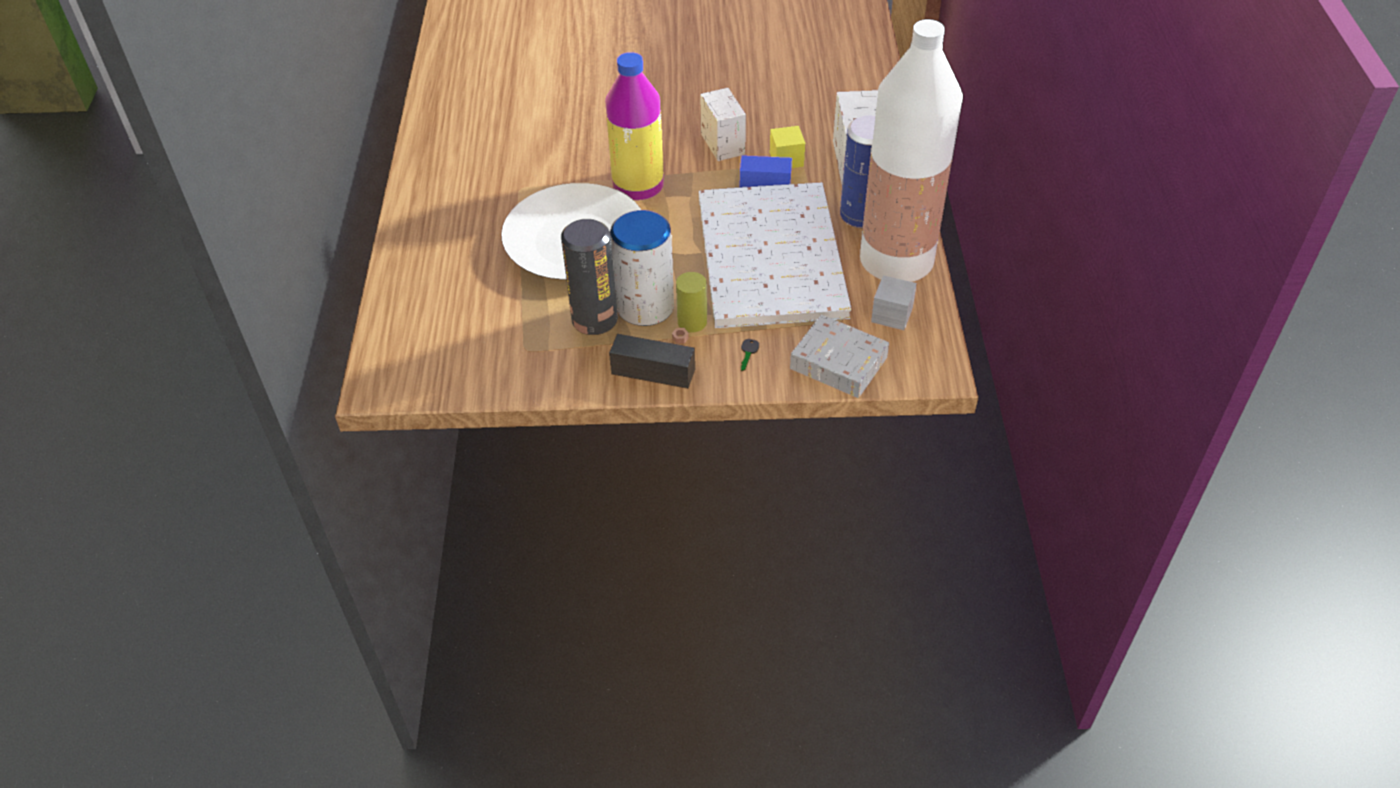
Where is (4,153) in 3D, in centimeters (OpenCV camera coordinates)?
(-162.7, -56.3, 291.5)

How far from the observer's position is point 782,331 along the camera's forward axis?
1411 mm

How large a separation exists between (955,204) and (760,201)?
1.263m

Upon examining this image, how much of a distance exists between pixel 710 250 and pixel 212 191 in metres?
0.565

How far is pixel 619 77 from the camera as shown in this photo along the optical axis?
4.793ft

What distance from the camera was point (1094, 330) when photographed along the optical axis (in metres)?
1.787

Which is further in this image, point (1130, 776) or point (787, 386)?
point (1130, 776)

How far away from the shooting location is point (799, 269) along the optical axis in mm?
1455

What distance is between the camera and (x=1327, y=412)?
2.333 m

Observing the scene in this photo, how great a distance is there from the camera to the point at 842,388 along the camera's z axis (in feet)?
4.413

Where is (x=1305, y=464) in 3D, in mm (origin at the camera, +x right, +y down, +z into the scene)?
(1095, 127, 2253)

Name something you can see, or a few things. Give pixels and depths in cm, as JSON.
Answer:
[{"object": "box", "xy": [839, 356], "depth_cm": 134.9}]

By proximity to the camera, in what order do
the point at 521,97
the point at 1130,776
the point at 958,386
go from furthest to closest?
the point at 1130,776 > the point at 521,97 > the point at 958,386

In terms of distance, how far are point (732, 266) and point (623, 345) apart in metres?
0.191

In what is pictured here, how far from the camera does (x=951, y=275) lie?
2.593m

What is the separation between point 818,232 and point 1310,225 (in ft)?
1.789

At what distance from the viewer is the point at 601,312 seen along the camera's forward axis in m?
1.381

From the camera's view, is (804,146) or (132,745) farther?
(132,745)
